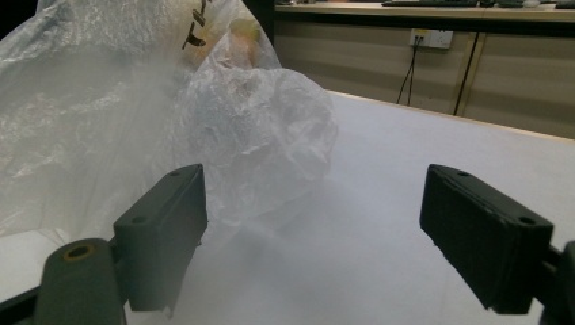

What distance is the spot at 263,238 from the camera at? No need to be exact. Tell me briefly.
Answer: Looks like 9 in.
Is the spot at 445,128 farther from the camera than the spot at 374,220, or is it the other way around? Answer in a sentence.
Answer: The spot at 445,128 is further.
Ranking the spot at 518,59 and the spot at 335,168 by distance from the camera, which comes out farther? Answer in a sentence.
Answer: The spot at 518,59 is the more distant one.
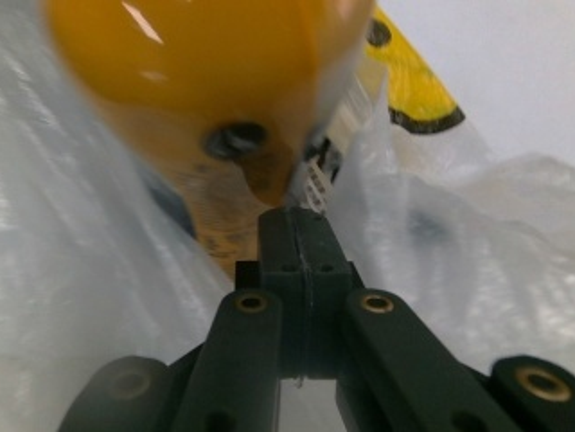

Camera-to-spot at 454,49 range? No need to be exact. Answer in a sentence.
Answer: The depth is 9 in.
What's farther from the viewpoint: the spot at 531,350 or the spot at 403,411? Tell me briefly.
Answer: The spot at 531,350, I'd say.
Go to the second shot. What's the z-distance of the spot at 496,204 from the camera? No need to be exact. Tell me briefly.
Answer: About 8 in.
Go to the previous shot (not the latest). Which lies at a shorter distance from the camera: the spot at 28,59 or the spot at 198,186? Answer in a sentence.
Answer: The closer one is the spot at 198,186.
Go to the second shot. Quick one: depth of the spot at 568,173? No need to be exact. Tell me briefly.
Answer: 8 in or so.
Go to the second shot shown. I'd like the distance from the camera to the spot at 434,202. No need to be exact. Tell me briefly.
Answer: Estimated at 7 in.
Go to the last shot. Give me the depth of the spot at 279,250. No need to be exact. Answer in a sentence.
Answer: That's 3 in.
